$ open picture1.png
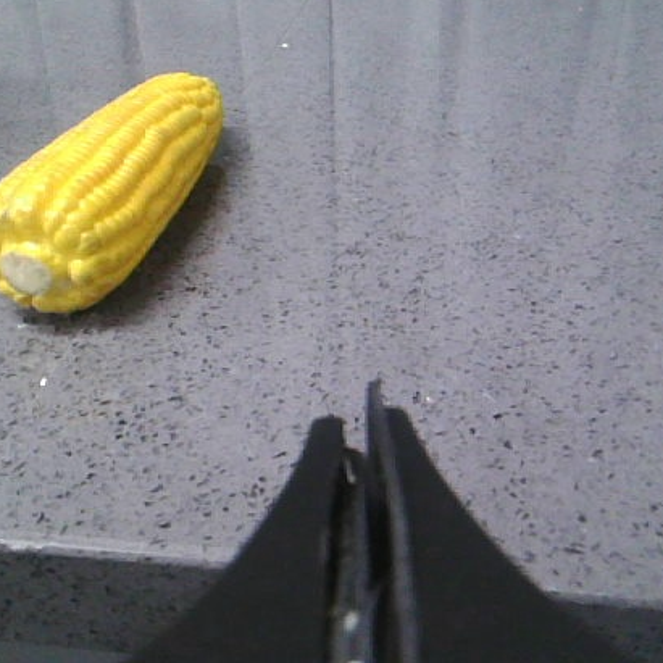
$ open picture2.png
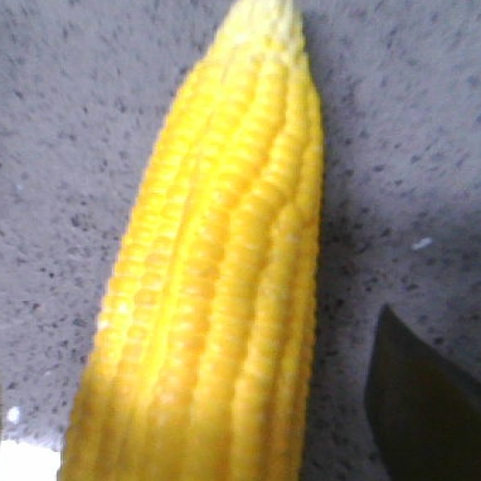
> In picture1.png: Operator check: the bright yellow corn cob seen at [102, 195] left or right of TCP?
left
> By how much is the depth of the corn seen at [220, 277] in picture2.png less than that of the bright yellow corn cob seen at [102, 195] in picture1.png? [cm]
13 centimeters
